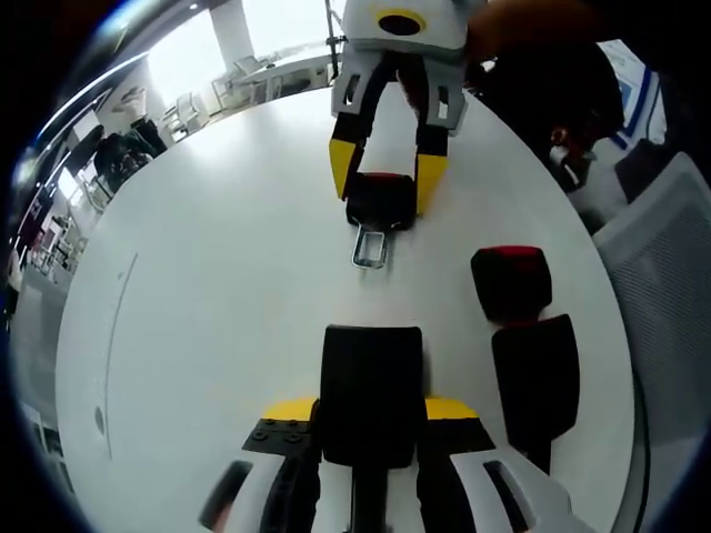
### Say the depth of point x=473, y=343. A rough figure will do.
14 centimeters

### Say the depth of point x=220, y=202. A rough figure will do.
22 centimeters

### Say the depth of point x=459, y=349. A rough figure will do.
14 centimeters

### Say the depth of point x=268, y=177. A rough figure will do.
23 centimeters

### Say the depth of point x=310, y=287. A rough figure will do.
16 centimeters

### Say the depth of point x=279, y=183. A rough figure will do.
22 centimeters

